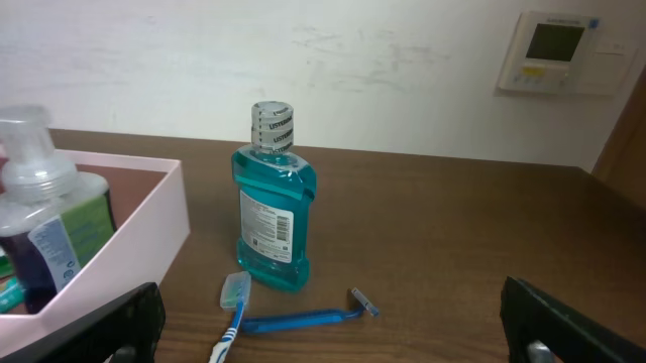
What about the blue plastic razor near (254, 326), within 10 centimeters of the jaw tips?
no
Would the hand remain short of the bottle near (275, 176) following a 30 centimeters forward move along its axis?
no
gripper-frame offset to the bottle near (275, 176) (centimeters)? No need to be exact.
In the end effector's own frame, reaching the bottle near (275, 176) takes a move of 4 centimeters to the left, 3 centimeters down and 16 centimeters forward.
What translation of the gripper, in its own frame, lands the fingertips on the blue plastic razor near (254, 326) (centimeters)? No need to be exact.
Go 5 centimeters to the left, 15 centimeters down and 12 centimeters forward.
